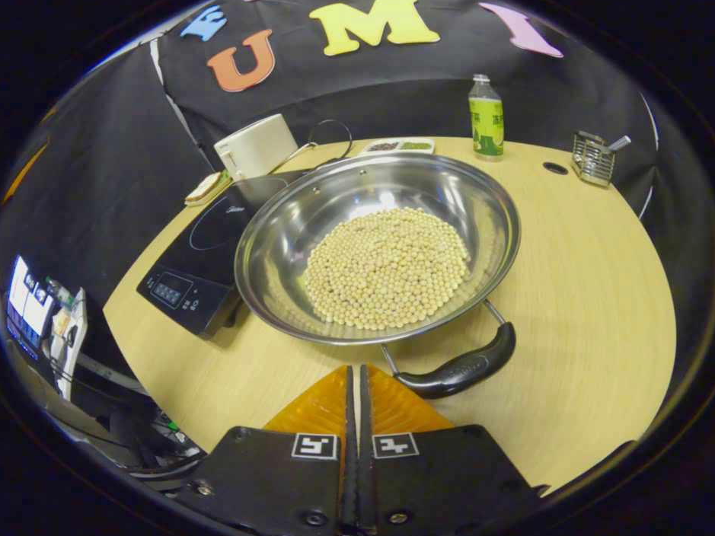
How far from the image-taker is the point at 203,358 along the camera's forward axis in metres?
0.235

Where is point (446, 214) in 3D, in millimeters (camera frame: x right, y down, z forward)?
(100, -69, 258)

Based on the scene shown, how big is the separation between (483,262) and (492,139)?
13.26 inches

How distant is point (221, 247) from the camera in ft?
0.984

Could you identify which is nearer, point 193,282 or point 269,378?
point 269,378

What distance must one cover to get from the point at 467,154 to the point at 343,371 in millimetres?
514

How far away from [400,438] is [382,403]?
0.114 ft

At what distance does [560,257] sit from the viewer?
20.9cm

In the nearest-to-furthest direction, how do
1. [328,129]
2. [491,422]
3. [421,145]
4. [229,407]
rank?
[491,422]
[229,407]
[421,145]
[328,129]

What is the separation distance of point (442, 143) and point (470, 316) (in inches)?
19.85

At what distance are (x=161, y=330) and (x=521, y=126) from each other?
38.68 inches

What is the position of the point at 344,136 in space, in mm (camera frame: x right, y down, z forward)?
(-41, -495, 710)

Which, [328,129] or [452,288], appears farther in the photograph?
[328,129]

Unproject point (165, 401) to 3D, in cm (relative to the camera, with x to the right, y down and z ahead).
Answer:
(-24.8, 19.5, 19.6)

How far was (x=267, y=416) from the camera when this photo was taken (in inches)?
6.90

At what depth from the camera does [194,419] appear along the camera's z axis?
0.582 feet

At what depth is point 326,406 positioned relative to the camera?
9.6cm

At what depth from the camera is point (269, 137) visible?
1.804 ft

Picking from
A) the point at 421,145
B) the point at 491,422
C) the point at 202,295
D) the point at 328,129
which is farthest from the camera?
the point at 328,129

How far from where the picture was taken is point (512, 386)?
0.145m

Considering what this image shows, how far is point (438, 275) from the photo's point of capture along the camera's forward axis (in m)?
0.220

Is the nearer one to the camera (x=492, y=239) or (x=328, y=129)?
(x=492, y=239)

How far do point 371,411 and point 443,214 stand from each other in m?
0.238
